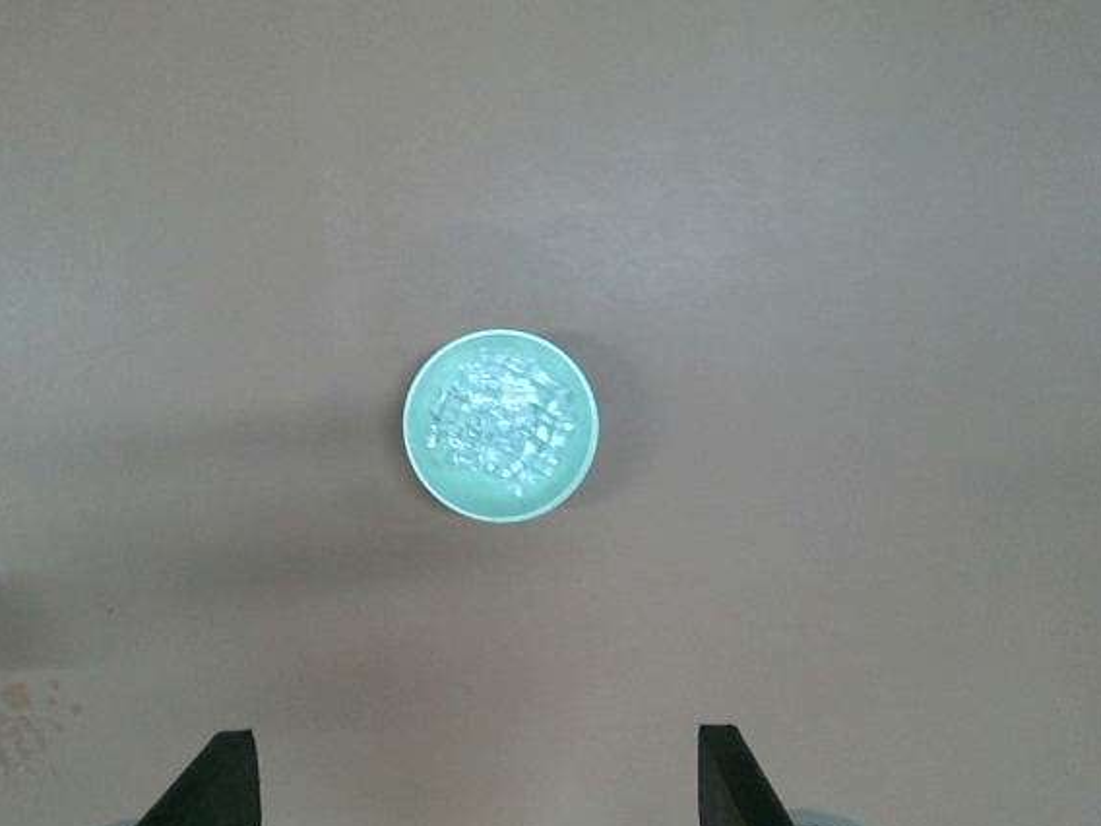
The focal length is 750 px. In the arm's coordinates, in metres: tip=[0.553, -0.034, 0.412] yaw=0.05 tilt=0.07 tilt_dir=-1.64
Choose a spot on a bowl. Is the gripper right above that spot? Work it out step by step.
Bowl: at (460, 483)
Where the gripper would land: (511, 451)
Gap right in the image ≈ -0.038 m
Gap up in the image ≈ -0.022 m
Image right, in the arm's axes = (cos(yaw), sin(yaw)) = (cos(0.05), sin(0.05)) = (0.999, 0.050)
Image up, in the arm's axes = (-sin(yaw), cos(yaw)) = (-0.050, 0.999)
Move = gap right × image right + gap up × image up = -0.038 × (0.999, 0.050) + (-0.022) × (-0.050, 0.999) = (-0.037, -0.024) m
Goal = tip + move = (0.553, -0.034) + (-0.037, -0.024) = (0.516, -0.058) m
Distance to move = √((-0.037)² + (-0.024)²) = 0.044 m
Lined up (within 0.02 m)? 0.044 ≥ 0.02, so no
